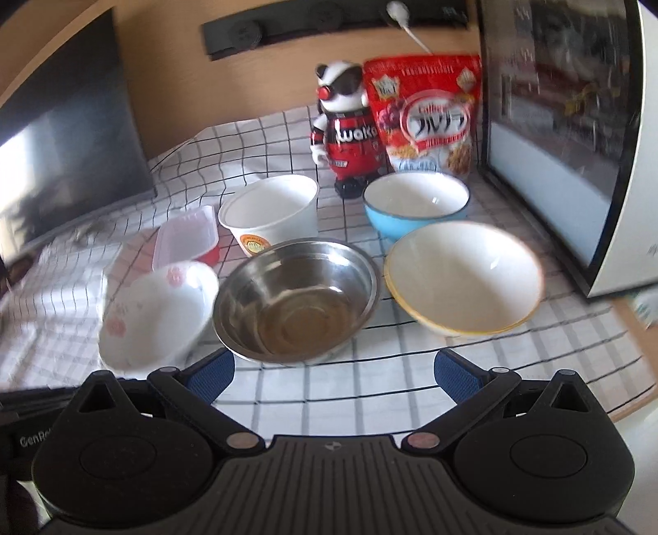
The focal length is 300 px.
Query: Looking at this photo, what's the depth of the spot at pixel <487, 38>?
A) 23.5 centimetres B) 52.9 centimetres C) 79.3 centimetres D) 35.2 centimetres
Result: D) 35.2 centimetres
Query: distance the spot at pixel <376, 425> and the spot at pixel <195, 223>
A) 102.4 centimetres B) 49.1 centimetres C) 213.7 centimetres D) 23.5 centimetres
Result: B) 49.1 centimetres
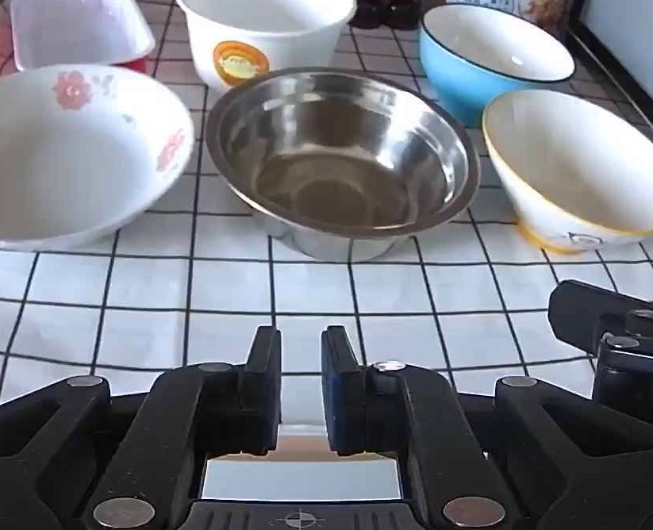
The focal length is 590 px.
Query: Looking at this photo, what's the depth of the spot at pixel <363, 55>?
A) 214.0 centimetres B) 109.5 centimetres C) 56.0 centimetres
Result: C) 56.0 centimetres
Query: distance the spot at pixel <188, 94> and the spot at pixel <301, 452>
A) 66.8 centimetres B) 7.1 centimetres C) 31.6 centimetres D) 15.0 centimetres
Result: C) 31.6 centimetres
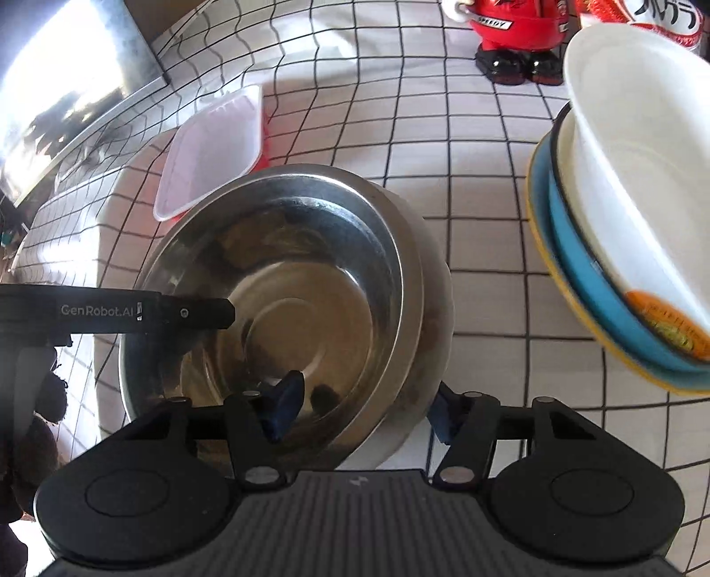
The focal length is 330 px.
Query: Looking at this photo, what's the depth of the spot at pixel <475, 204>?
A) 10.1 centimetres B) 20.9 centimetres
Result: B) 20.9 centimetres
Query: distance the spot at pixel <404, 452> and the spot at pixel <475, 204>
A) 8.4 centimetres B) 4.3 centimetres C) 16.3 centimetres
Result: C) 16.3 centimetres
